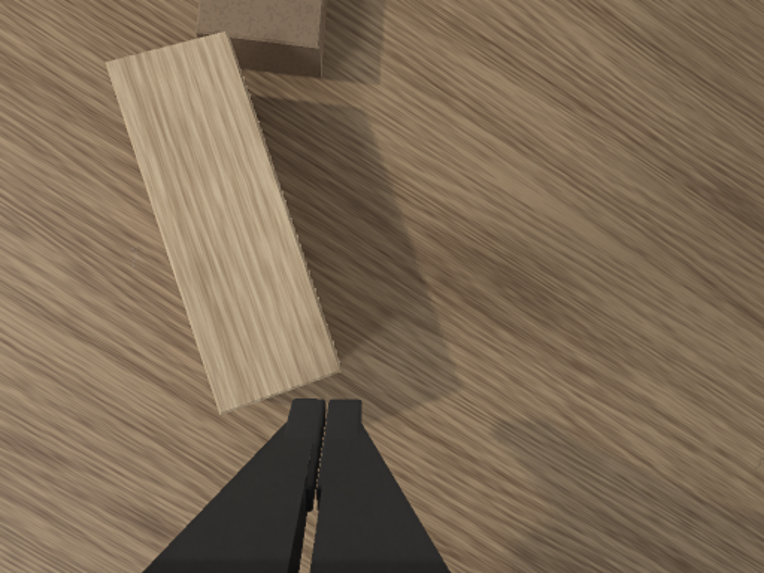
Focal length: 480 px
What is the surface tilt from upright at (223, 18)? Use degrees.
90
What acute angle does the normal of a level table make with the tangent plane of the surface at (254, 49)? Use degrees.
0
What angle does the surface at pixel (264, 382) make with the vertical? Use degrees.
90
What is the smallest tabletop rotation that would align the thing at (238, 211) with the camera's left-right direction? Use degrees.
71
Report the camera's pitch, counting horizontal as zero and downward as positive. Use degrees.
82
